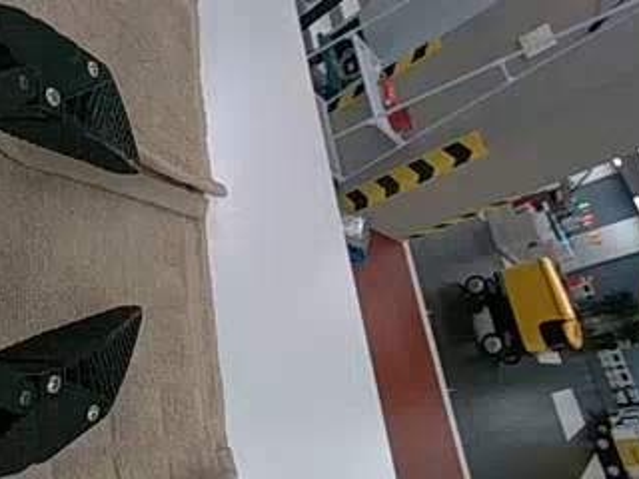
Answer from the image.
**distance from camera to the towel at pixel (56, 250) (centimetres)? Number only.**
21.3

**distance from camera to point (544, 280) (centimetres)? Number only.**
364.1

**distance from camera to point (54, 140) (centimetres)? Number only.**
17.2

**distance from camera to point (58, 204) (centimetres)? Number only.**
22.2

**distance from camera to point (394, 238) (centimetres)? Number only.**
296.6

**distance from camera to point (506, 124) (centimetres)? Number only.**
201.3

